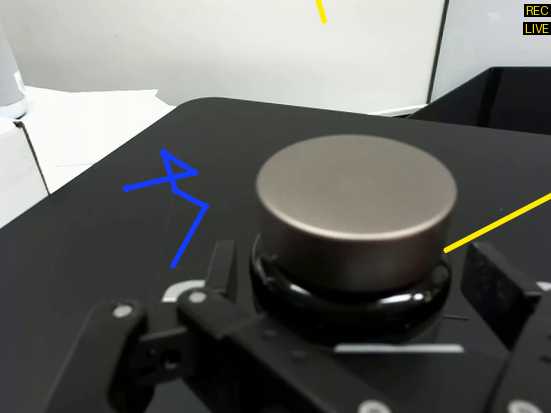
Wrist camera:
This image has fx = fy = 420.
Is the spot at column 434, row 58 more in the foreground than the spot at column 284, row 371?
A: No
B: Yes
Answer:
A
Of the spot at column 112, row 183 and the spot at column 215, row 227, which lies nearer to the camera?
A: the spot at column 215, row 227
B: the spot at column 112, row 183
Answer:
A
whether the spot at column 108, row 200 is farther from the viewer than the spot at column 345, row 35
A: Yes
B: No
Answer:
B
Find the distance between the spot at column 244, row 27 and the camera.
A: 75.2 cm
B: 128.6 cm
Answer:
B
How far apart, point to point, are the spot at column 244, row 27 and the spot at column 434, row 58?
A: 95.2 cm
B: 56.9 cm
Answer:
B
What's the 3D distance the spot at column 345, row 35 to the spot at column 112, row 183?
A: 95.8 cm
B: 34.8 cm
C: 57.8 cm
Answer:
A
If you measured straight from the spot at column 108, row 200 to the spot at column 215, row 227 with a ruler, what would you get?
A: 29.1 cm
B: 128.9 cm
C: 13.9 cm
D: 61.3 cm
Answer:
C
